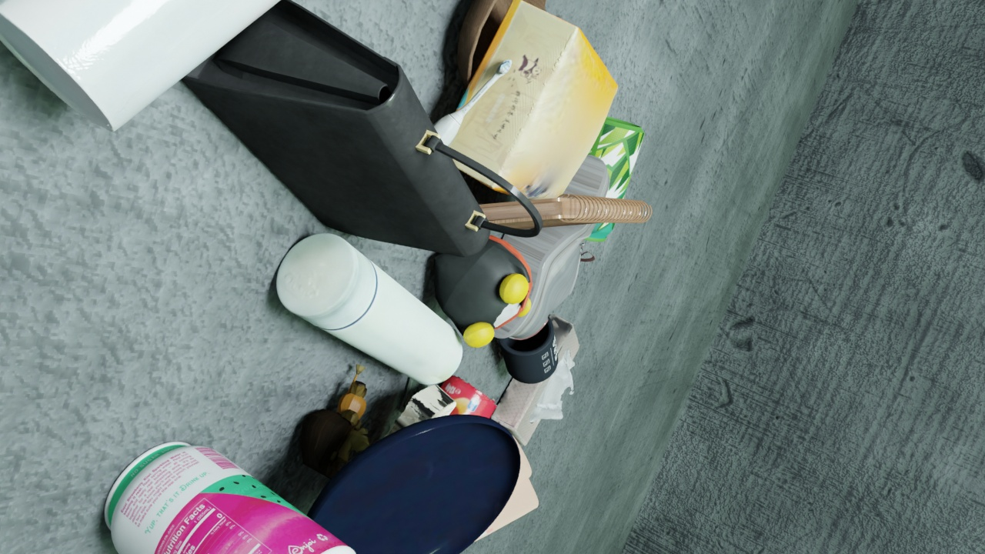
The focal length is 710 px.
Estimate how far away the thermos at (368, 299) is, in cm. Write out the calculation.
Edges: (284, 256), (462, 359)
Real span across the view: about 17.7 cm
Span in pixels = sqrt((462 - 284)^2 + (359 - 256)^2) = 206 px
Depth = focal length * real span / span in pixels = 710 * 17.7 / 206 = 61.0 cm
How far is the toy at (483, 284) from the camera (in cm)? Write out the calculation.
Edges: (433, 284), (531, 284)
Real span across the view: about 9.9 cm
Span in pixels = 531 - 433 = 98 px
Depth = focal length * real span / span in pixels = 710 * 9.9 / 98 = 71.7 cm
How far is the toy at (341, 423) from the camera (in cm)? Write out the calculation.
Edges: (359, 364), (328, 478)
Real span across the view: about 10.4 cm
Span in pixels = sqrt((359 - 328)^2 + (478 - 364)^2) = 118 px
Depth = focal length * real span / span in pixels = 710 * 10.4 / 118 = 62.6 cm
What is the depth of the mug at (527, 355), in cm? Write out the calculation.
Edges: (502, 358), (555, 337)
Real span across the view: about 7.5 cm
Span in pixels = sqrt((555 - 502)^2 + (358 - 337)^2) = 57 px
Depth = focal length * real span / span in pixels = 710 * 7.5 / 57 = 93.4 cm
